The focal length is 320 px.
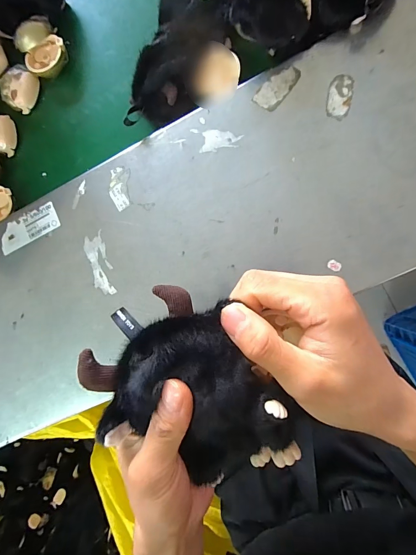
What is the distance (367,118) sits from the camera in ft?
0.991

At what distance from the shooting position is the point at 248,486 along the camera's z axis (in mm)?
377

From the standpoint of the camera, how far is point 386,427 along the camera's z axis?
190mm

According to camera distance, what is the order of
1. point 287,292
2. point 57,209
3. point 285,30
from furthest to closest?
point 57,209 → point 285,30 → point 287,292

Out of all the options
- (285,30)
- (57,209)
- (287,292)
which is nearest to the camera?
(287,292)

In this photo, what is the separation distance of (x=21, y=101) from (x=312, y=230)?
0.371 metres

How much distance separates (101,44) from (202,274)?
30.6 cm

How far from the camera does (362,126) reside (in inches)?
11.93

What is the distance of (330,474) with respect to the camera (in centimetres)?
35.8

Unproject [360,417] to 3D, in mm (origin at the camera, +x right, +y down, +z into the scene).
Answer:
(87, 80, 184)

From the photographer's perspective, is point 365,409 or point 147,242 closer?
point 365,409

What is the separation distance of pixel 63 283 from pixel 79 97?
0.229 meters

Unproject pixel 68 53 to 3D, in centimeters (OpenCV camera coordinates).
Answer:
(-16.6, -26.7, 36.9)

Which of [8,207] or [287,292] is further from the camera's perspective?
[8,207]

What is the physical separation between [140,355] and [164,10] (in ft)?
1.163

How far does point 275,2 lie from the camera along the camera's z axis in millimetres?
275

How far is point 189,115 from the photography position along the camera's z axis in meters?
0.332

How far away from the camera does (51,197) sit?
361 mm

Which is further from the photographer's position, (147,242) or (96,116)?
(96,116)

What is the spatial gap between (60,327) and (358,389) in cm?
30.7

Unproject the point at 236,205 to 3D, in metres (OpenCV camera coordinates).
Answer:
(0.029, -0.073, 0.322)

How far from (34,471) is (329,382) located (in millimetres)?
786

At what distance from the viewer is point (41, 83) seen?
0.384m
